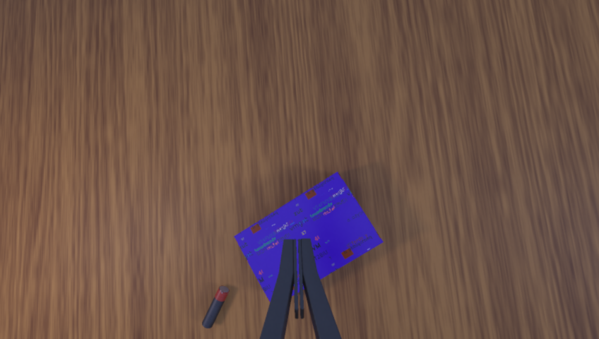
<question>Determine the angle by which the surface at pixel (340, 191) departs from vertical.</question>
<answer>90°.</answer>
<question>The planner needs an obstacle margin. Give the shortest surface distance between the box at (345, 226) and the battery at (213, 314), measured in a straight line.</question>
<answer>55 millimeters.</answer>
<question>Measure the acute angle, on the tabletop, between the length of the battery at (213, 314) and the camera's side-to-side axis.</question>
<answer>64°.</answer>
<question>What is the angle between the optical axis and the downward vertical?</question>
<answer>9°.</answer>
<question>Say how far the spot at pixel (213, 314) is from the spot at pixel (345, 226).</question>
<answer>203 millimeters.</answer>
